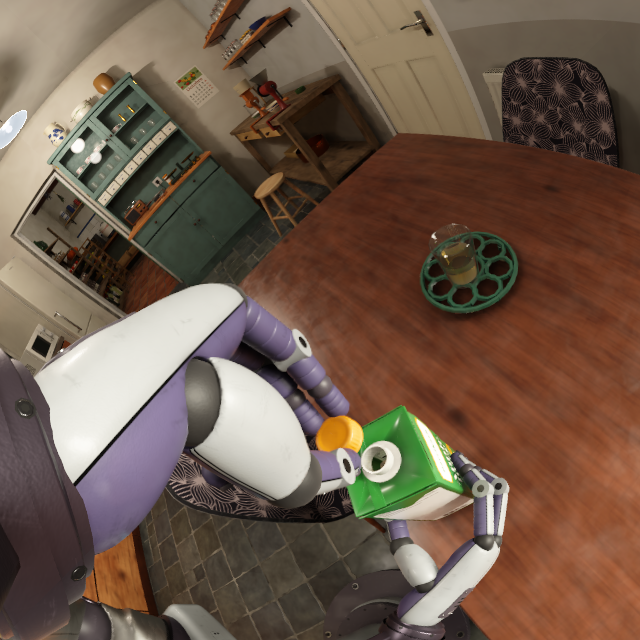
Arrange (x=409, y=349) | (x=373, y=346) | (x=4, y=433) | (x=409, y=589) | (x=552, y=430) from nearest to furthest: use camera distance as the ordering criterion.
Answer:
1. (x=4, y=433)
2. (x=552, y=430)
3. (x=409, y=349)
4. (x=373, y=346)
5. (x=409, y=589)

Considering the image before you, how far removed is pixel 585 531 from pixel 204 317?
44.5 centimetres

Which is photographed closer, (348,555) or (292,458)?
(292,458)

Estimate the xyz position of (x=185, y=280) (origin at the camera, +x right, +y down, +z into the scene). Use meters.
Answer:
(-1.384, -0.407, 3.139)

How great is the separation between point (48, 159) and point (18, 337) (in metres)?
1.762

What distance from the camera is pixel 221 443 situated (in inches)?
3.04

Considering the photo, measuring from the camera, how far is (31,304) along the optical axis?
2.231m

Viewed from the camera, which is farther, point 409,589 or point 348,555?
point 348,555

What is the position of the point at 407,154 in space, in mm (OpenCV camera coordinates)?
(267, -506, 882)

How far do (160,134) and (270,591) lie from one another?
11.736 feet

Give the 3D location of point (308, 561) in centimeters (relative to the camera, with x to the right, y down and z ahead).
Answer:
(-4.7, 99.5, 108.4)

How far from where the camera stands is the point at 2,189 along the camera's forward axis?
203.4cm

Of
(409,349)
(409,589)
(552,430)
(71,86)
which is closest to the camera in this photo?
(552,430)

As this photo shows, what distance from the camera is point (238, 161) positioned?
3.241 meters

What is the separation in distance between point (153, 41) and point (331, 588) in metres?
4.404

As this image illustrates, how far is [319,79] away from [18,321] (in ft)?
11.510

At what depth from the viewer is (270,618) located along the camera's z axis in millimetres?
981

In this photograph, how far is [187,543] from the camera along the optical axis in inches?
57.40

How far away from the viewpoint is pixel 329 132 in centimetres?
279.8

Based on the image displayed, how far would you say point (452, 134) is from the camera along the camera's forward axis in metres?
1.651

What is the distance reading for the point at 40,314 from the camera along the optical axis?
232.7 centimetres

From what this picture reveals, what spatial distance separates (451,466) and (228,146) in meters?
3.666

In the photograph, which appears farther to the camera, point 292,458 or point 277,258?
point 277,258
